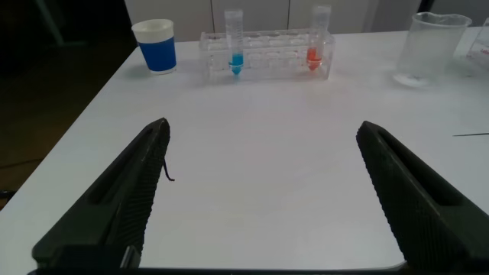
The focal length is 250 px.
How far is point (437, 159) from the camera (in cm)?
30.1
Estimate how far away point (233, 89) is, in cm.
45.1
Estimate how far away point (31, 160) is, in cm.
145.0
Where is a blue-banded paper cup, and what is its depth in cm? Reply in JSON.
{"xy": [153, 30], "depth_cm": 44.1}
